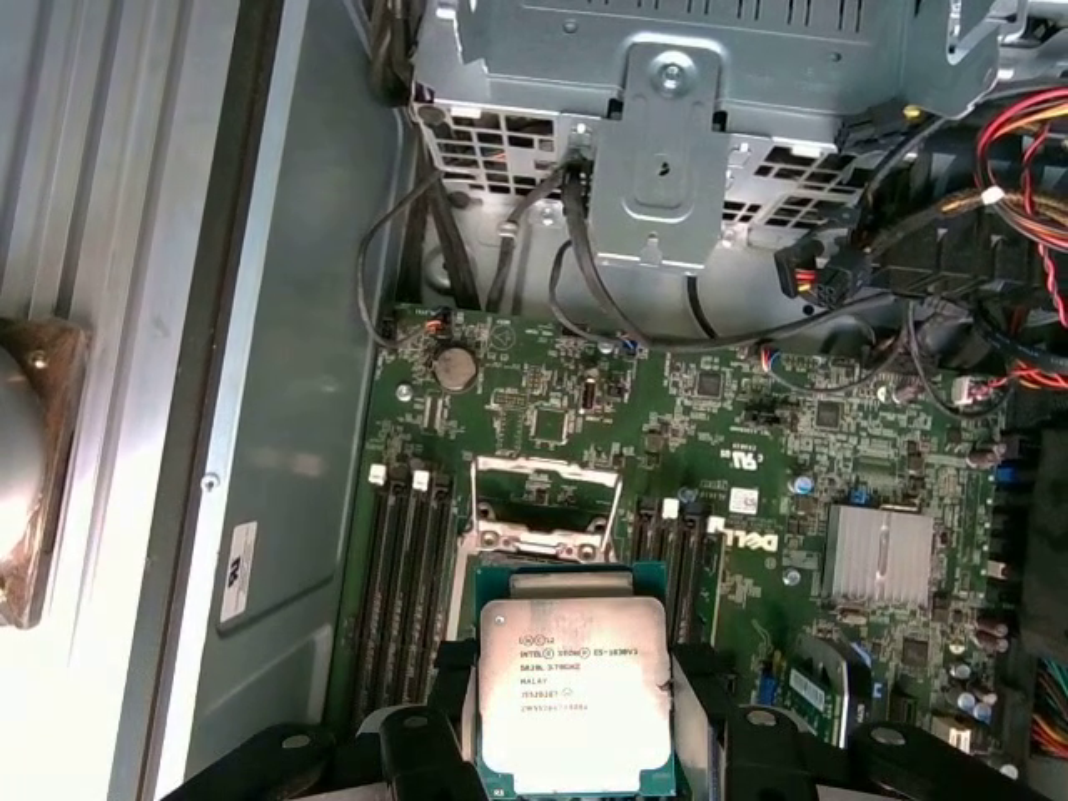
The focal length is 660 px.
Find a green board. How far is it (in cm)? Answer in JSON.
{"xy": [703, 426], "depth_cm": 31.9}
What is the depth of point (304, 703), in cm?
30.4
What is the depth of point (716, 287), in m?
0.334
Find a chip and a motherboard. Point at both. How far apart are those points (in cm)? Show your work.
Chip: pixel (828, 413), depth ≈ 31.7 cm
Motherboard: pixel (818, 521), depth ≈ 31.4 cm
Offset across the image ≈ 5.2 cm
Depth offset = 31.7 - 31.4 = 0.3 cm
Total distance = √(offset across the image² + depth offset²) = √(5.2² + 0.3²) = 5.2 cm
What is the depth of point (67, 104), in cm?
35.6
